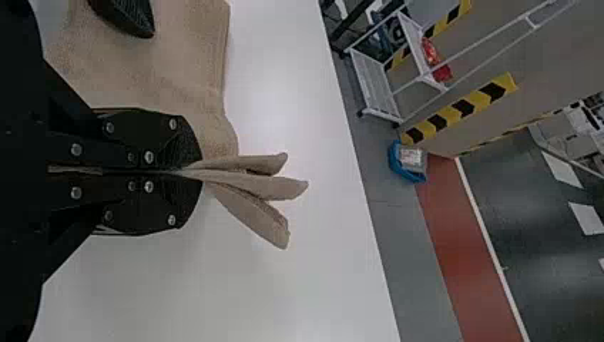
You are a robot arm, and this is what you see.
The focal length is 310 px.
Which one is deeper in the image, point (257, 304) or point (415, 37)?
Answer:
point (415, 37)
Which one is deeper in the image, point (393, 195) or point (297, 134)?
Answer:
point (393, 195)
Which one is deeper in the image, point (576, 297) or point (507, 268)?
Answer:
point (576, 297)
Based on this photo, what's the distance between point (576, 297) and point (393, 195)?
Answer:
3.12m
